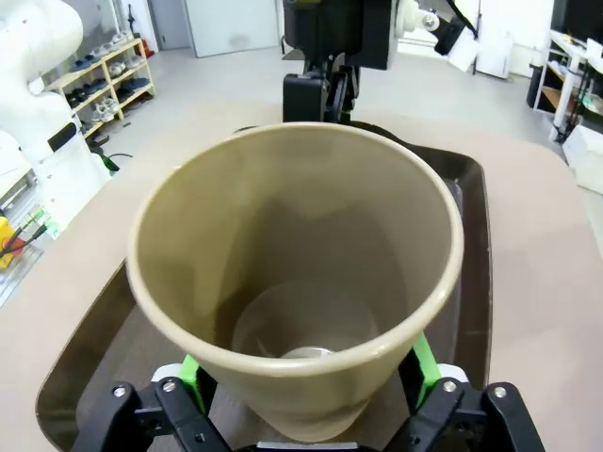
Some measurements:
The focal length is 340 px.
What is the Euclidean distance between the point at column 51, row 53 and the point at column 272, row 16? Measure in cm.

They're about 365.2 cm apart.

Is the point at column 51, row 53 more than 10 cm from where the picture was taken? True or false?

True

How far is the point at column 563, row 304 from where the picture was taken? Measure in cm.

Somewhere near 23.2 cm.

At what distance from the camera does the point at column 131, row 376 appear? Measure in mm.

Approximately 216 mm.

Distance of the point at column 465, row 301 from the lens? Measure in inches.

Its depth is about 9.4 in.

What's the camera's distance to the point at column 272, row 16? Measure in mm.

Looks like 3283 mm.

